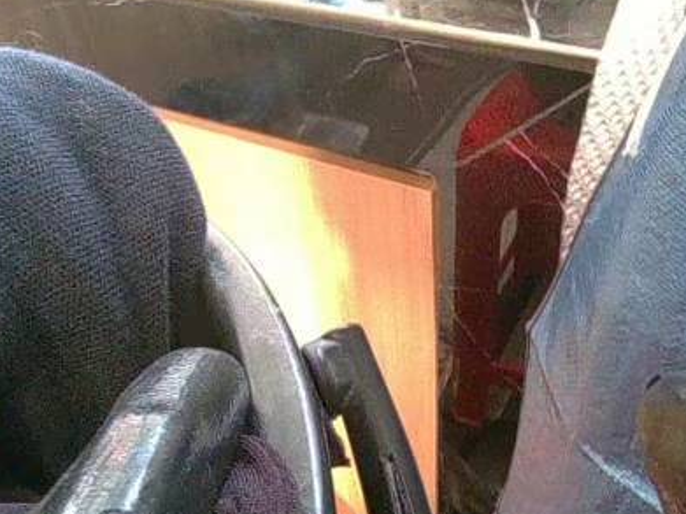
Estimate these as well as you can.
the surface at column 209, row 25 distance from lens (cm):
50.1
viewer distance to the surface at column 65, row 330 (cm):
12.5
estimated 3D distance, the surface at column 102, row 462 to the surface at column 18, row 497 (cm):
6.6
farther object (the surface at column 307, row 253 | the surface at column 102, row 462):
surface at column 307, row 253
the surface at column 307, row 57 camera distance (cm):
47.4
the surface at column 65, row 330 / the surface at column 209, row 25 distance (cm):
41.3
